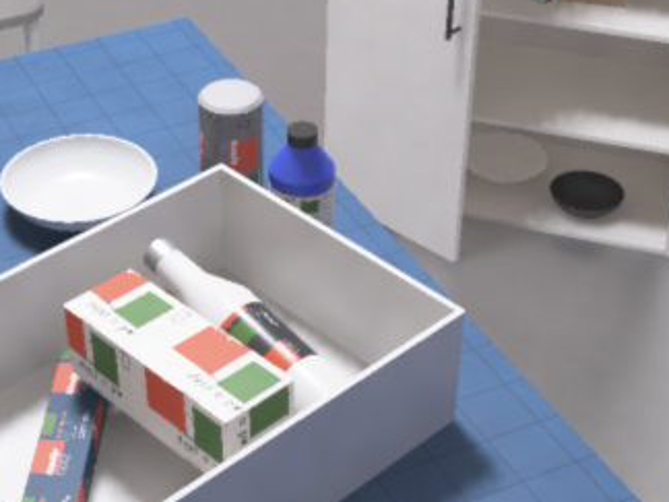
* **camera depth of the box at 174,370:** 1.1 m.
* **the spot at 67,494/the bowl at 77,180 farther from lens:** The bowl at 77,180.
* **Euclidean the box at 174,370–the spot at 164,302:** 0.1 m.
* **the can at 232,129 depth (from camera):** 1.5 m.
